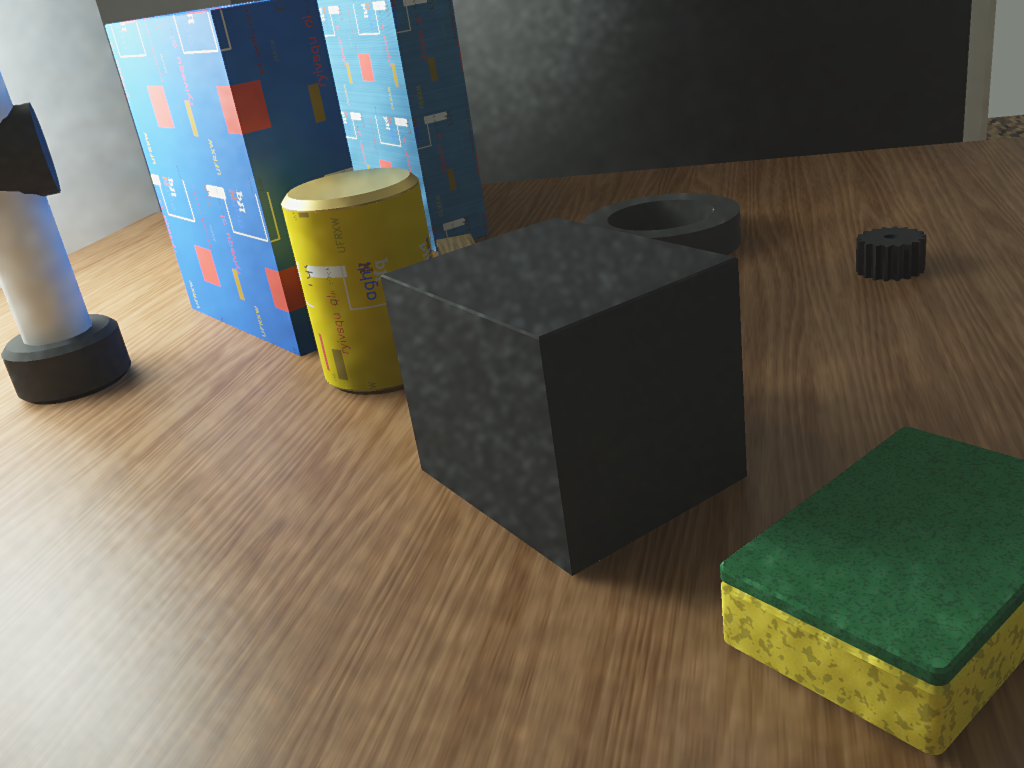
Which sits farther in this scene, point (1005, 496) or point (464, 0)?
point (464, 0)

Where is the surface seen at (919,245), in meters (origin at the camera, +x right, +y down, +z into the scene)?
(0.240, -0.082, 0.543)

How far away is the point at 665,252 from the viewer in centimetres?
35.7

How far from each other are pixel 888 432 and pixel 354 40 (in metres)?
0.534

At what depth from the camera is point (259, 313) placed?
23.61 inches

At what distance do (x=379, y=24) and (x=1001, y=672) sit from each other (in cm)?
60.5

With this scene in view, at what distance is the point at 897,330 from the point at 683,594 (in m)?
0.244

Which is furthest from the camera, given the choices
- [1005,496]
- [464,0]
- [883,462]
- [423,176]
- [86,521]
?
[464,0]

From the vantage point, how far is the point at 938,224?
2.069 feet

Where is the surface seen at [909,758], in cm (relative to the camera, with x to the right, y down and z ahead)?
(10.6, 10.0, 24.6)

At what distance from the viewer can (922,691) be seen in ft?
0.778

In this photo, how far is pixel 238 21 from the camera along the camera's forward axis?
0.502m

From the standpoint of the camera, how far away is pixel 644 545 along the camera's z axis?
1.143 feet

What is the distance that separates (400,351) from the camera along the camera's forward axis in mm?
395

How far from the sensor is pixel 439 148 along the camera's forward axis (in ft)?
2.362

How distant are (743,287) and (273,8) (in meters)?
0.321

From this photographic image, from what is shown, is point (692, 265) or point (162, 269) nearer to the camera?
point (692, 265)

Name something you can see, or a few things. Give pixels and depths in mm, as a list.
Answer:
- box (574,381): 311 mm
- gear (891,253): 546 mm
